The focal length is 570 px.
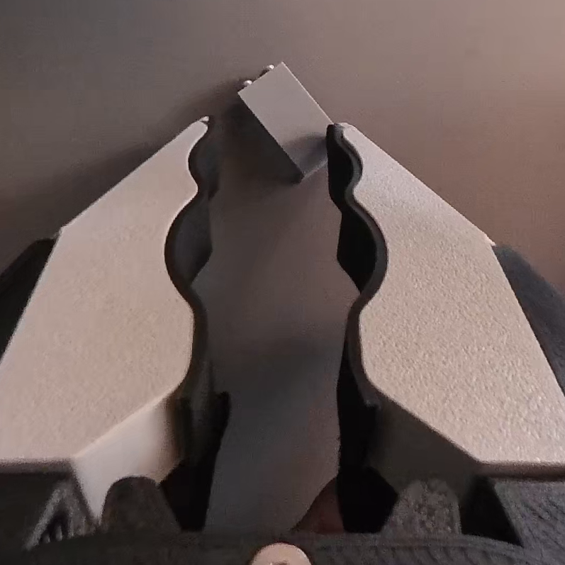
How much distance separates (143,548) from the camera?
0.057 metres

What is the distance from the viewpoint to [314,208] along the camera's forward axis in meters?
0.156

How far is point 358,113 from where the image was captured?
6.32 inches

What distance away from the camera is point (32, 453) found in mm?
68

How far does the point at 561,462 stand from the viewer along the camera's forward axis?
0.227 ft

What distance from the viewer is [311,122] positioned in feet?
0.490

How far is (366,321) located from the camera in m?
0.084
